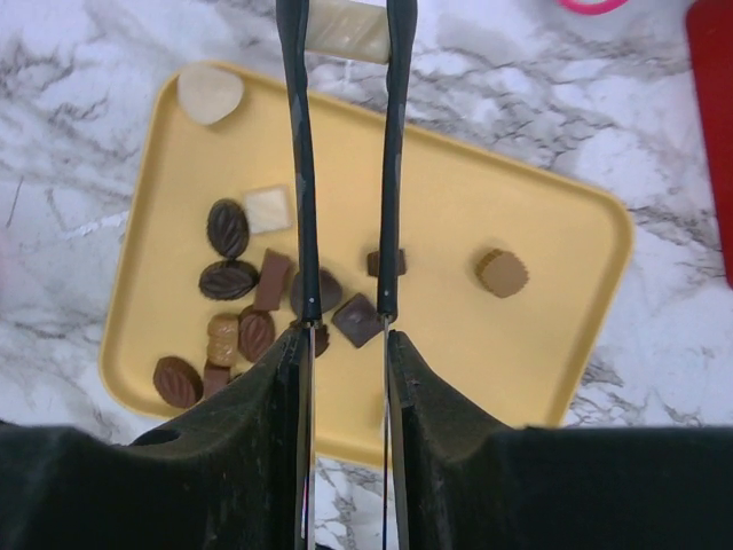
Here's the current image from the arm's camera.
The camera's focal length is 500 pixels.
Prompt: Tell me the width of the chocolate @ [230, 277] in the real world.
A. 0.024 m
B. 0.051 m
C. 0.011 m
D. 0.111 m
Response: A

Prompt: In the real world, how long is the chocolate @ [230, 277]?
A. 0.035 m
B. 0.055 m
Response: A

Prompt: The white square is how far from the camera?
A. 1.303 m
B. 0.615 m
C. 0.291 m
Response: C

Prompt: The chocolate @ [230, 277] and the yellow tray @ [507, 346]: distance?
A. 0.189 m
B. 0.356 m
C. 0.672 m
Response: A

Prompt: At what distance from the camera does the yellow tray appear?
A. 0.179 m
B. 0.339 m
C. 1.223 m
D. 0.644 m
Response: B

